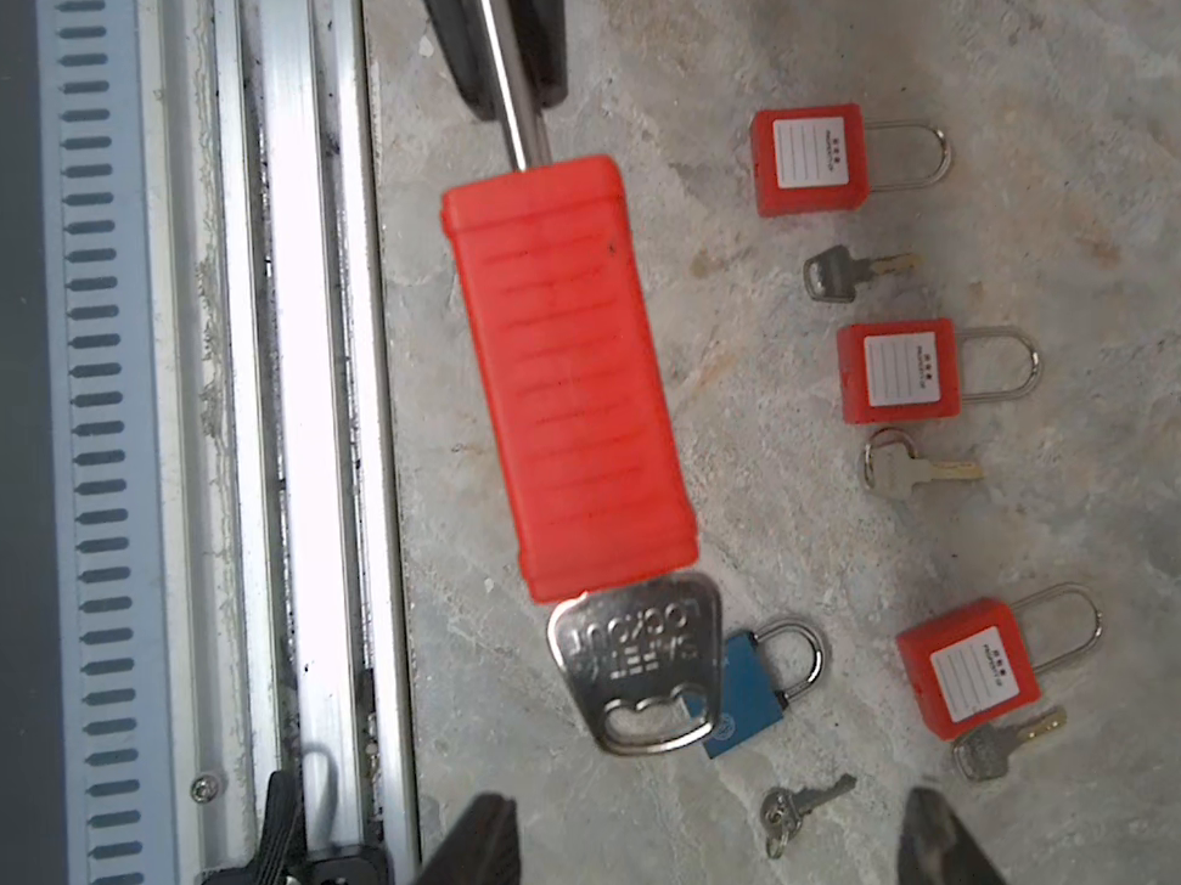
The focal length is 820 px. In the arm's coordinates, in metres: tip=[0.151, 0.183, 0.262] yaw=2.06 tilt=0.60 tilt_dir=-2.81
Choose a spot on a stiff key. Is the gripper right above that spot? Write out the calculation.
Stiff key: pixel (635, 663)
Going straight down, the gripper lands at: (616, 582)
Offset right in the picture ≈ -0.004 m
Offset up in the picture ≈ 0.017 m, after correcting for the viewing angle (in raw pixels, the point is below the landing spot)
Picture right, in the arm's axes = (cos(yaw), sin(yaw)) = (cos(2.06), sin(2.06)) = (-0.470, 0.883)
Picture up, in the arm's axes = (-sin(yaw), cos(yaw)) = (-0.883, -0.470)
Move = offset right × picture right + offset up × picture up = -0.004 × (-0.470, 0.883) + 0.017 × (-0.883, -0.470) = (-0.013, -0.012) m
Target = tip + move = (0.151, 0.183) + (-0.013, -0.012) = (0.138, 0.171) m
Length of the move = √((-0.013)² + (-0.012)²) = 0.018 m
Lined up (within 0.02 m)? 0.018 < 0.02, so yes
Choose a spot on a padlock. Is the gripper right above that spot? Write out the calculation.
Padlock: pixel (560, 371)
Going straight down, the gripper lands at: (616, 582)
Offset right in the picture ≈ -0.014 m
Offset up in the picture ≈ 0.049 m
Picture right, in the arm's axes = (cos(yaw), sin(yaw)) = (cos(2.06), sin(2.06)) = (-0.470, 0.883)
Picture up, in the arm's axes = (-sin(yaw), cos(yaw)) = (-0.883, -0.470)
Move = offset right × picture right + offset up × picture up = -0.014 × (-0.470, 0.883) + 0.049 × (-0.883, -0.470) = (-0.037, -0.035) m
Target = tip + move = (0.151, 0.183) + (-0.037, -0.035) = (0.114, 0.148) m
Length of the move = √((-0.037)² + (-0.035)²) = 0.051 m
Lined up (within 0.02 m)? 0.051 ≥ 0.02, so no
